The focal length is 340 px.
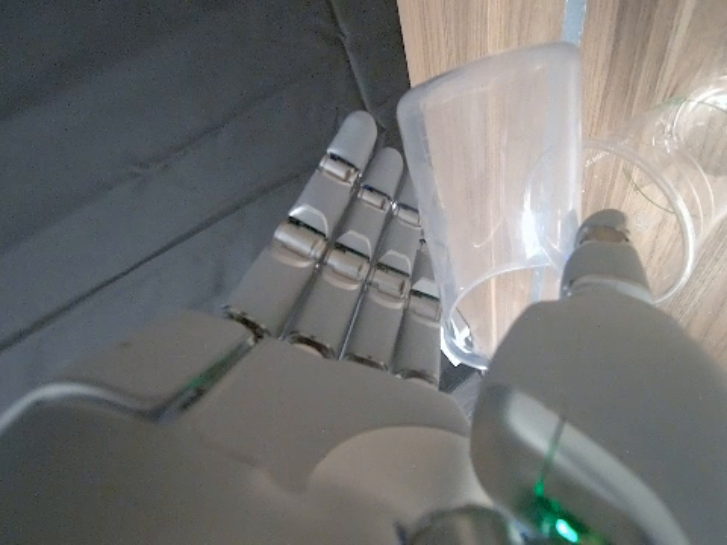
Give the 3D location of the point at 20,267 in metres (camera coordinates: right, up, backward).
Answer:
(-0.367, 0.004, -0.416)

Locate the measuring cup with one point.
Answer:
(497, 180)

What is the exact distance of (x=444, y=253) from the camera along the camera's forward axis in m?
0.115

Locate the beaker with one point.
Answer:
(703, 159)

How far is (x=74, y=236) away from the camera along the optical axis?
1.386 ft

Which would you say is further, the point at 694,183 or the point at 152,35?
the point at 152,35

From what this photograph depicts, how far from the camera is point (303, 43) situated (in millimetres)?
421

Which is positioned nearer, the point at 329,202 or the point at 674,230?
the point at 329,202

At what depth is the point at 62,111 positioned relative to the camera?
370 millimetres

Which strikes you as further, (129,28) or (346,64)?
(346,64)

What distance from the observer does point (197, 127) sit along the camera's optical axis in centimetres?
41.9

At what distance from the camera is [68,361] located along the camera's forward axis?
0.484 m

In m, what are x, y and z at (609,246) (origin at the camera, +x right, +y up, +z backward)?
(0.065, 0.006, -0.081)

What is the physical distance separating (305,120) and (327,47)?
8.4 cm

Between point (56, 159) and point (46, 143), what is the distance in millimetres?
15

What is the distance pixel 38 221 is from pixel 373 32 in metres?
0.428

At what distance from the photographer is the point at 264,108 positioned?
43.7cm

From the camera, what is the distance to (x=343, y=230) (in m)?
0.119

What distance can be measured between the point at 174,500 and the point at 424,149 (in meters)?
0.097
